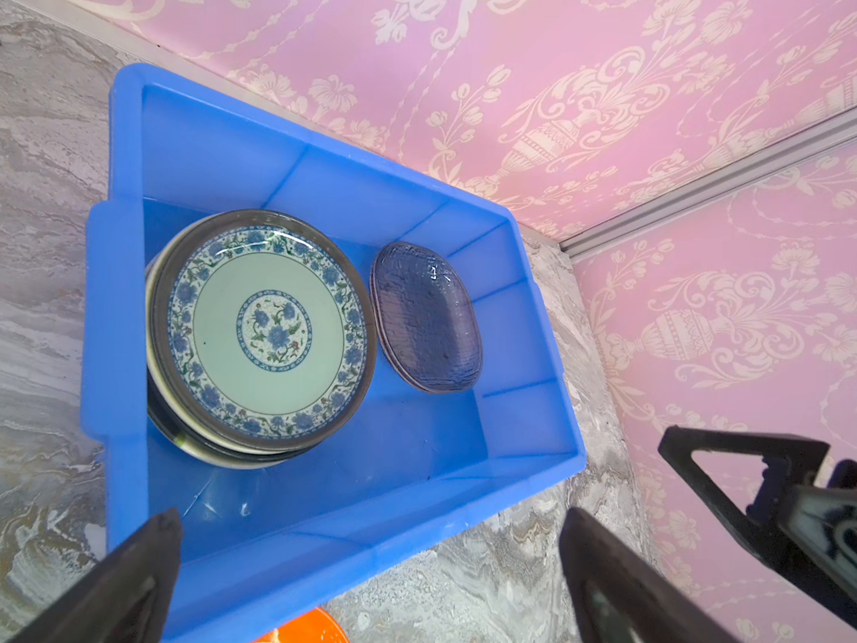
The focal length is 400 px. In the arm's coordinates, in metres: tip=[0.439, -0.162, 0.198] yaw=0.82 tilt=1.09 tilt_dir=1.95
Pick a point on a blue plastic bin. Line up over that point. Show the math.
Blue plastic bin: at (204, 153)
Going straight down, the gripper lands at: (157, 526)
Gap right in the image ≈ -0.032 m (measured parallel to the ground, though from here the point appears right of the landing spot)
Gap up in the image ≈ 0.189 m
Image right, in the arm's axes = (cos(yaw), sin(yaw)) = (cos(0.82), sin(0.82)) = (0.682, 0.731)
Image up, in the arm's axes = (-sin(yaw), cos(yaw)) = (-0.731, 0.682)
Move = gap right × image right + gap up × image up = -0.032 × (0.682, 0.731) + 0.189 × (-0.731, 0.682) = (-0.160, 0.106) m
Goal = tip + move = (0.439, -0.162) + (-0.160, 0.106) = (0.279, -0.056) m
Length of the move = √((-0.160)² + 0.106²) = 0.192 m
Already lined up (within 0.02 m)? 0.192 ≥ 0.02, so no
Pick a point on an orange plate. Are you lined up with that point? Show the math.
Orange plate: at (310, 640)
Going straight down, the gripper lands at: (157, 526)
Gap right in the image ≈ 0.096 m
Gap up in the image ≈ -0.059 m
Image right, in the arm's axes = (cos(yaw), sin(yaw)) = (cos(0.82), sin(0.82)) = (0.682, 0.731)
Image up, in the arm's axes = (-sin(yaw), cos(yaw)) = (-0.731, 0.682)
Move = gap right × image right + gap up × image up = 0.096 × (0.682, 0.731) + (-0.059) × (-0.731, 0.682) = (0.109, 0.030) m
Goal = tip + move = (0.439, -0.162) + (0.109, 0.030) = (0.548, -0.132) m
Length of the move = √(0.109² + 0.030²) = 0.113 m
Lined up (within 0.02 m)? 0.113 ≥ 0.02, so no
